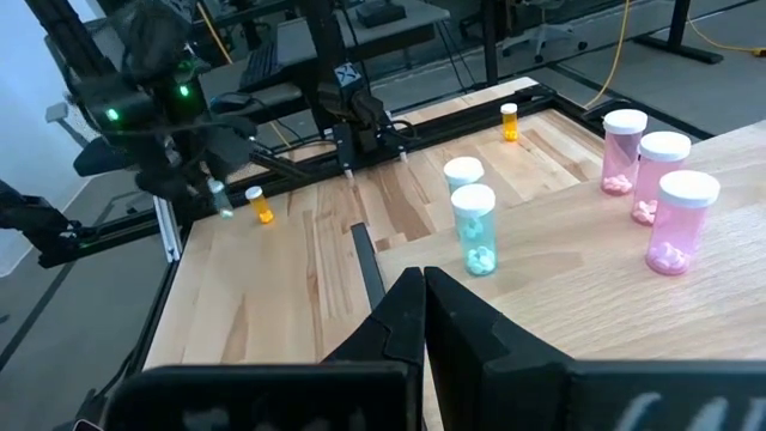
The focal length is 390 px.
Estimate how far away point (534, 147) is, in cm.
65.4
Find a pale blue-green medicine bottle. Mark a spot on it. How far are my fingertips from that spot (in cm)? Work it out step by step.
Where the fingertips would meet: pixel (428, 281), depth ≈ 10.9 cm
Pale blue-green medicine bottle: pixel (472, 196), depth ≈ 24.3 cm
Ahead = object depth - fingertip depth = 24.3 - 10.9 = 13.4 cm
Right of the fingertips ≈ 4.0 cm
Down from the fingertips ≈ -3.0 cm
Distance = √(ahead² + right² + down²) = √(13.4² + 4.0² + (-3.0)²) = 14.3 cm
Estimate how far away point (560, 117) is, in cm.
71.2
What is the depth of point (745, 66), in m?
2.391
